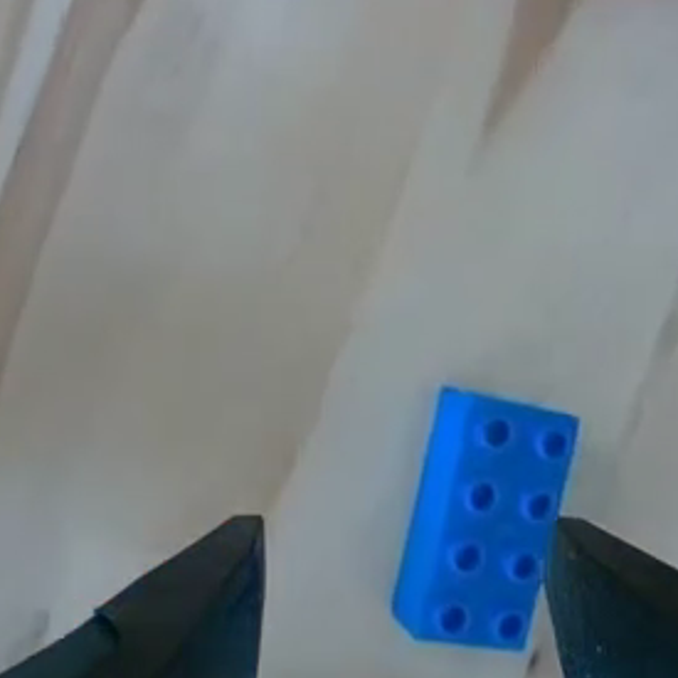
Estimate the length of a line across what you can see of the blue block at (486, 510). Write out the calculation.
Physical size ≈ 6.4 cm
Opposite edges: (457, 644), (510, 401)
Size in pixels = sqrt((510 - 457)^2 + (644 - 401)^2) = 249 px
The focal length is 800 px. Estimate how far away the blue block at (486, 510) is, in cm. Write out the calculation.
Distance = focal length * physical size / size in pixels = 800 * 6.4 / 249 = 20.6 cm
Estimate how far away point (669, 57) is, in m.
0.223
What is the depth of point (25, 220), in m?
0.187
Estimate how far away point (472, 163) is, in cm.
21.2
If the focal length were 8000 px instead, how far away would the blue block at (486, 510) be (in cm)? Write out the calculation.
Distance = focal length * physical size / size in pixels = 8000 * 6.4 / 249 = 205.6 cm
